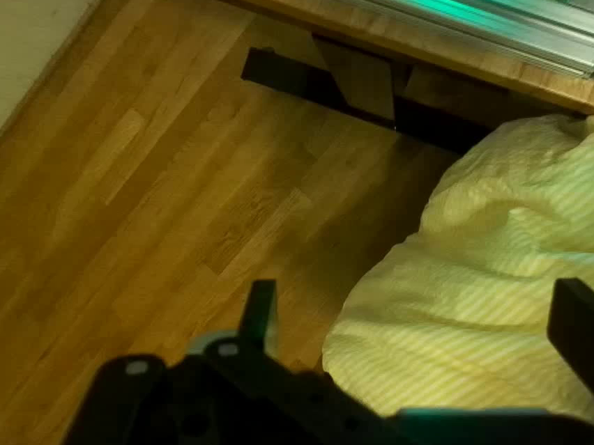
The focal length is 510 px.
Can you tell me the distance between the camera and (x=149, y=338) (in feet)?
4.498

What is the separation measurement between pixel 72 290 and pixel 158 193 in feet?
1.202

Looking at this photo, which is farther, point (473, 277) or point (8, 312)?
point (8, 312)

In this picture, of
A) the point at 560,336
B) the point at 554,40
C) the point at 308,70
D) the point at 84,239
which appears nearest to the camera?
the point at 560,336

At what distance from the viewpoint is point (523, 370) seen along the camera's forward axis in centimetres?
39.1

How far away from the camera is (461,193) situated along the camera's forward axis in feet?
1.821

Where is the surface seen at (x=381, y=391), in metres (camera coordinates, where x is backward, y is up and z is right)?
(-0.453, -0.152, 0.076)

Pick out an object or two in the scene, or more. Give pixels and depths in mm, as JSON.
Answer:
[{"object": "yellow striped sheet", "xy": [485, 315], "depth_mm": 425}]

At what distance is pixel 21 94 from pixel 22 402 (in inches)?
33.83

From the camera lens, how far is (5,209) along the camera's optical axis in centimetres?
147.1

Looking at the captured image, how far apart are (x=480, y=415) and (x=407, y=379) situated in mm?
365

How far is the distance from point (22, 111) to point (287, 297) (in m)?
0.895

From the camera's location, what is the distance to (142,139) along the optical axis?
137.1 centimetres

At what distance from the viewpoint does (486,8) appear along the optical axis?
1.336 feet

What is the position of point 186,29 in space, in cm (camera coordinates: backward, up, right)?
(-134.0, 49.5, -28.2)

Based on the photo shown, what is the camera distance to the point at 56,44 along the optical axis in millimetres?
1413

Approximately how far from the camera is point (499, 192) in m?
0.493

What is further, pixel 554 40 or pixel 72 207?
pixel 72 207
